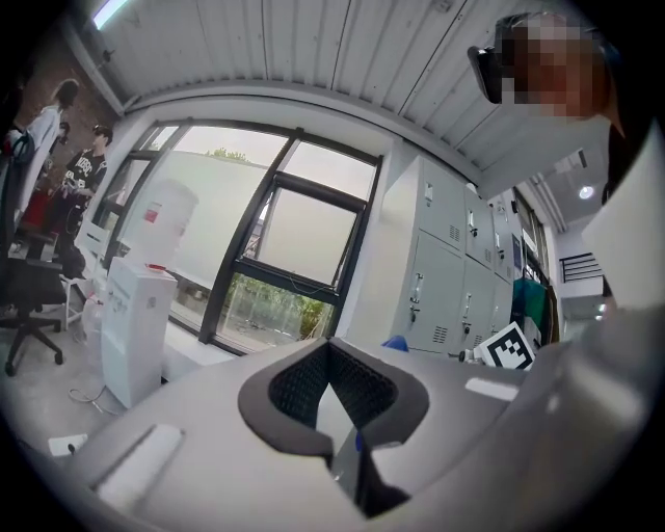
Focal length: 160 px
**Question:** the camera and point (410, 334) more than 400 mm apart?
(a) Yes
(b) No
**Answer:** (a)

**Question:** the camera and point (214, 214) more than 2700 mm apart?
(a) Yes
(b) No
**Answer:** (b)

**Question:** the camera and point (361, 268) more than 2000 mm apart?
(a) Yes
(b) No
**Answer:** (b)

**Question:** the camera and point (282, 350) more than 40 mm apart?
(a) Yes
(b) No
**Answer:** (a)

**Question:** the camera and point (225, 230) more than 3000 mm apart?
(a) No
(b) Yes
**Answer:** (a)

**Question:** the camera and point (194, 246) more than 2000 mm apart?
(a) No
(b) Yes
**Answer:** (a)

**Question:** i need the depth for point (399, 189)
(a) 480 mm
(b) 829 mm
(c) 278 mm
**Answer:** (b)

